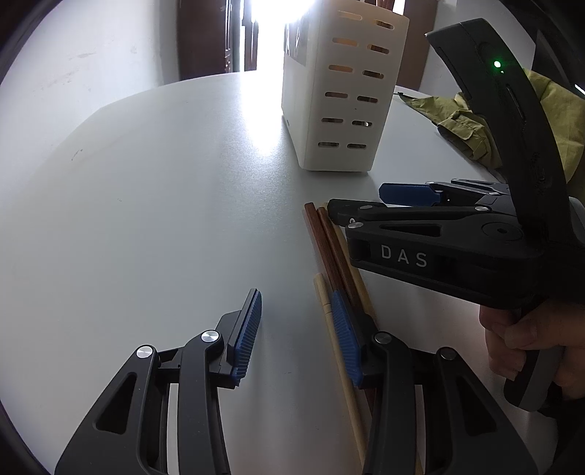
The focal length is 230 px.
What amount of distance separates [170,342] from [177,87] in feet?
2.325

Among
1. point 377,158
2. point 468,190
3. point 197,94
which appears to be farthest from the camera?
point 197,94

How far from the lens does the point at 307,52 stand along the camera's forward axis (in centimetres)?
13.2

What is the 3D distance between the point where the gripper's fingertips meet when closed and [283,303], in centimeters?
0.7

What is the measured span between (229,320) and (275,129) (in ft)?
0.878

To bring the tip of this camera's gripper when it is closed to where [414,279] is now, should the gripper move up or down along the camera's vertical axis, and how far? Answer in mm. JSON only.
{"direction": "up", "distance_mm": 21}

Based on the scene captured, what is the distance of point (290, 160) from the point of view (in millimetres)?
227

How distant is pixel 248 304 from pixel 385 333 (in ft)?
0.211

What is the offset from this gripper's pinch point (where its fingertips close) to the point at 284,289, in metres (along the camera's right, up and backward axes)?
(-0.006, 0.007, -0.007)

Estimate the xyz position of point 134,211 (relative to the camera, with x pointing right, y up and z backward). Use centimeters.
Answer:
(-14.8, 3.0, -16.8)

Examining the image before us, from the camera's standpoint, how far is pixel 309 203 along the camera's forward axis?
18.5 centimetres

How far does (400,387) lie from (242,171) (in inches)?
8.41

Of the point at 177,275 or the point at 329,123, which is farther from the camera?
the point at 329,123

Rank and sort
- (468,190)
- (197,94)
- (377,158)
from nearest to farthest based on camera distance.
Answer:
1. (468,190)
2. (377,158)
3. (197,94)

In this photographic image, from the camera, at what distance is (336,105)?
0.523ft

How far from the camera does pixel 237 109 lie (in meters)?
0.328

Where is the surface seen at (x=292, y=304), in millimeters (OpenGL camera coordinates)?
(-1, -36, -131)

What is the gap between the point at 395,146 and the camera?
0.283 meters

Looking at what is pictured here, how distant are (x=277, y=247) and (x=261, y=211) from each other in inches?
1.49

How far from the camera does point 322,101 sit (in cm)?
15.6

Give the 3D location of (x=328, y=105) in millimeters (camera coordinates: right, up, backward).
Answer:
(27, 115, -160)

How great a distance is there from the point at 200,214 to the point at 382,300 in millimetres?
151

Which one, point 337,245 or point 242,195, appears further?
point 242,195

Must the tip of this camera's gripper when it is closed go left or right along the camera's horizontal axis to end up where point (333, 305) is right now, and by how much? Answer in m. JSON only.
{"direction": "right", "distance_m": 0.021}

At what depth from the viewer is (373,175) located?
0.225 meters

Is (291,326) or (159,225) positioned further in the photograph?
(159,225)

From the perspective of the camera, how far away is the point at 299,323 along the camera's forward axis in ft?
0.406
